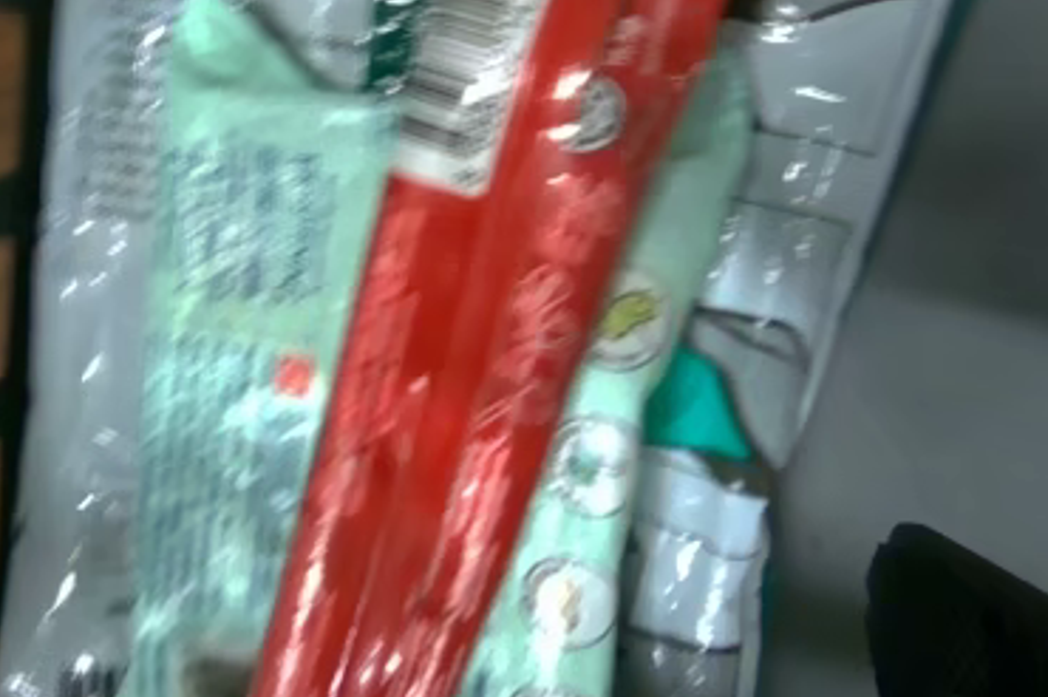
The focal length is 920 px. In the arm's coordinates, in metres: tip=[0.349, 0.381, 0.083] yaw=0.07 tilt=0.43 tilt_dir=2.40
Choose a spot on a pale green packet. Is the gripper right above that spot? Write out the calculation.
Pale green packet: at (542, 675)
Spot straight below the gripper: (441, 504)
Offset right in the image ≈ 0.012 m
Offset up in the image ≈ -0.025 m
Image right, in the arm's axes = (cos(yaw), sin(yaw)) = (cos(0.07), sin(0.07)) = (0.998, 0.070)
Image up, in the arm's axes = (-sin(yaw), cos(yaw)) = (-0.070, 0.998)
Move = offset right × image right + offset up × image up = 0.012 × (0.998, 0.070) + (-0.025) × (-0.070, 0.998) = (0.014, -0.024) m
New position = tip + move = (0.349, 0.381) + (0.014, -0.024) = (0.363, 0.357) m
Distance to move = √(0.014² + (-0.024)²) = 0.028 m
Lined up (within 0.02 m)? 0.028 ≥ 0.02, so no
